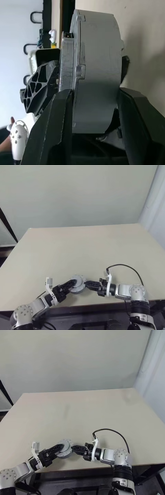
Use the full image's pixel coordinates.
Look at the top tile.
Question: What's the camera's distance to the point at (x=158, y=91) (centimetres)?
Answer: Roughly 17.5 cm.

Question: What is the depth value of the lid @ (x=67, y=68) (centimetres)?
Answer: Roughly 10.3 cm.

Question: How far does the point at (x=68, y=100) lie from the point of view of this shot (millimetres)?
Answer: Roughly 83 mm.

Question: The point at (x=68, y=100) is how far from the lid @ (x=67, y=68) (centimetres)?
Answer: Roughly 2.6 cm.

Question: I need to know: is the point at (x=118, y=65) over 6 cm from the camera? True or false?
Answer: True.

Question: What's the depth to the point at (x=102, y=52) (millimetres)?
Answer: Roughly 95 mm.

